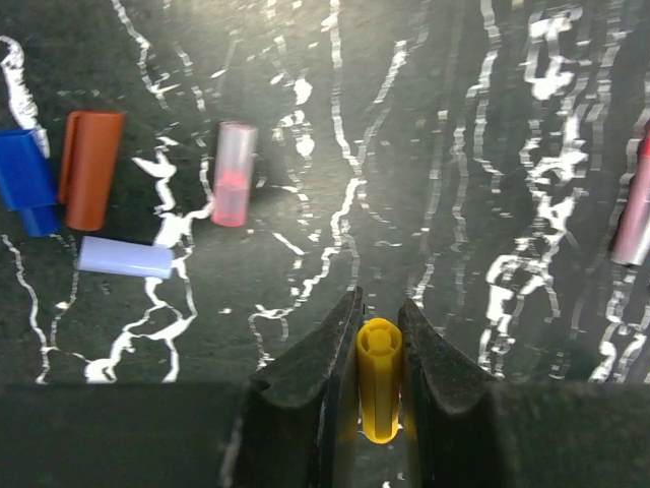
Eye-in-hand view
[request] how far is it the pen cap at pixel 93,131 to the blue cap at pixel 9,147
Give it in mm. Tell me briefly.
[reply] About 23 millimeters, straight-line.
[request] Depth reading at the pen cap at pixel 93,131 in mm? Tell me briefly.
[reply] I'd say 139 millimeters.
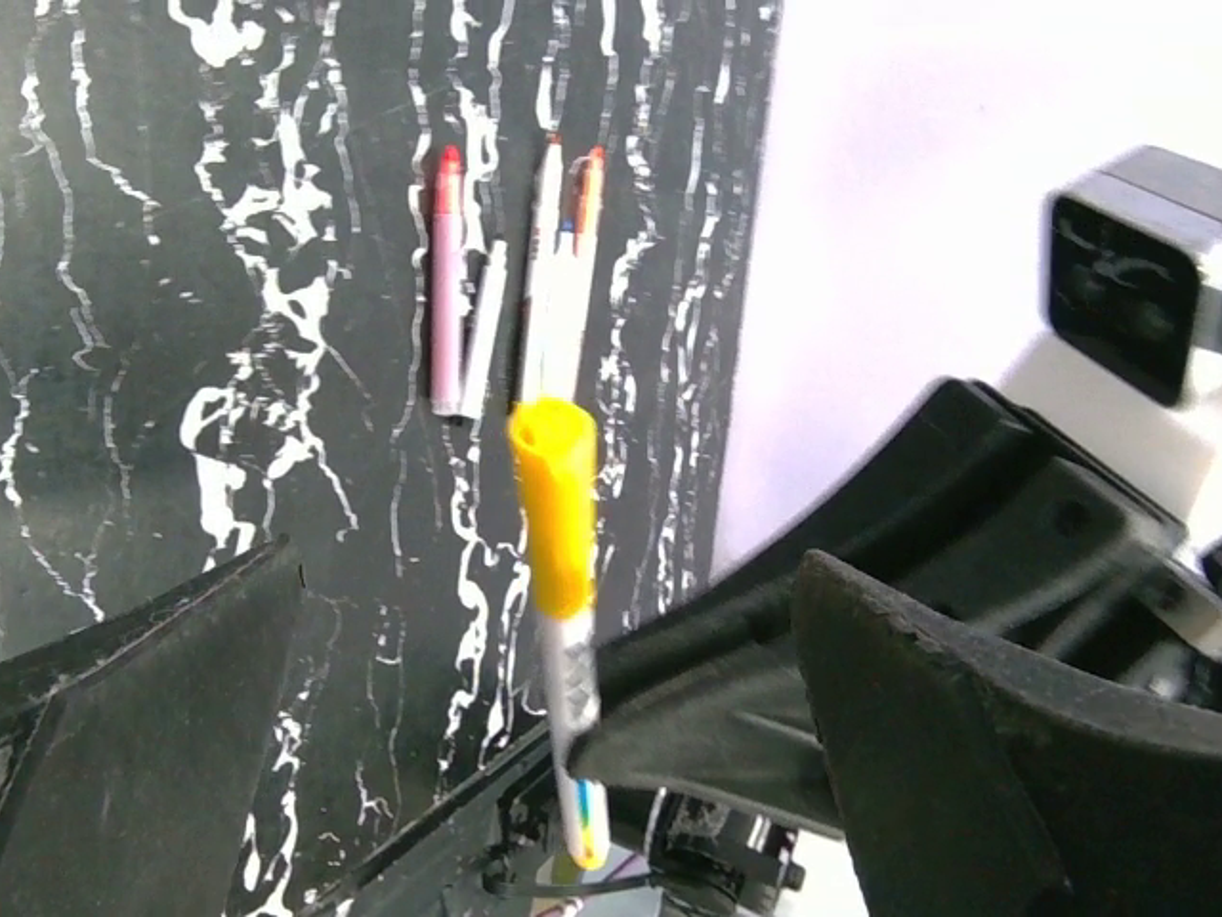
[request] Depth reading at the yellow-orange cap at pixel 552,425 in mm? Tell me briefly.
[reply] I'd say 126 millimeters.
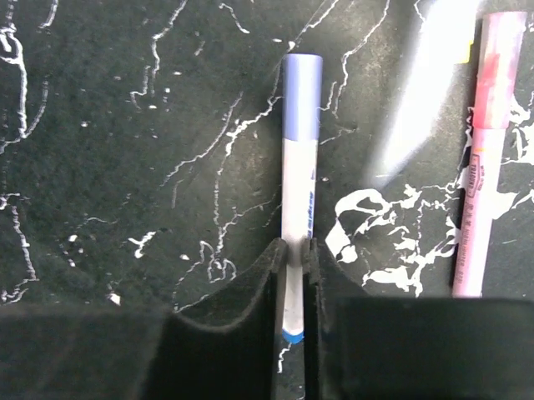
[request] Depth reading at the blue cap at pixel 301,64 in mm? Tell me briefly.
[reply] I'd say 123 millimeters.
